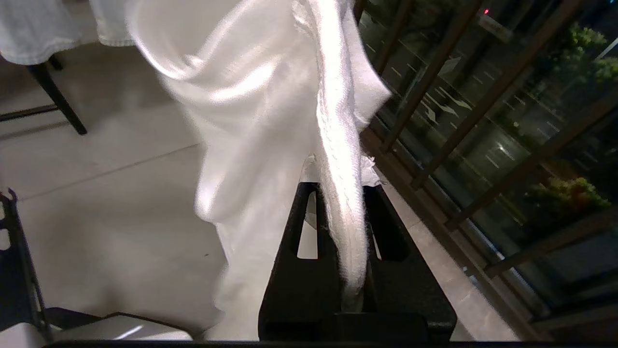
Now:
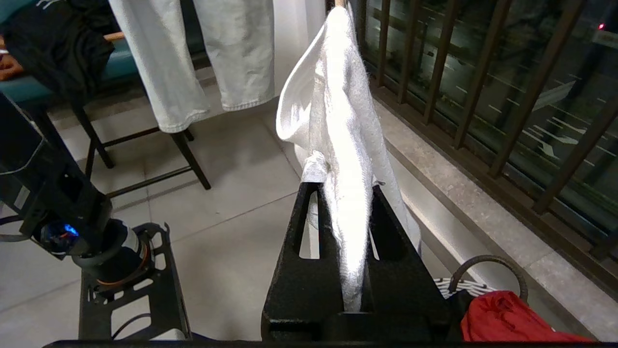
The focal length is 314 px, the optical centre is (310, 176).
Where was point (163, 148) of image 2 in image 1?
[15, 75]
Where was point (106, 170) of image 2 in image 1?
out of view
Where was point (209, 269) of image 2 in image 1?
[84, 229]
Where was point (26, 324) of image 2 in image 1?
out of view
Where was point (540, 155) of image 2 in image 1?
[427, 134]
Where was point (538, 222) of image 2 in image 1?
[413, 196]
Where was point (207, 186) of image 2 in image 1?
[82, 131]
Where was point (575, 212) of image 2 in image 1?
[441, 190]
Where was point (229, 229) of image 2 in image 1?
[110, 184]
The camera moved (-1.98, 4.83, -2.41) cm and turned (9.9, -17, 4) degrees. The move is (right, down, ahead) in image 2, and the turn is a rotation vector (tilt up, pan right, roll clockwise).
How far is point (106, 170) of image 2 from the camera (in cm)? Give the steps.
Same point in image 1: out of view, so can't triangulate
Depth: about 150.0 cm
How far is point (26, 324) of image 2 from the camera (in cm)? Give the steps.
Same point in image 1: out of view, so can't triangulate
Depth: about 100.0 cm
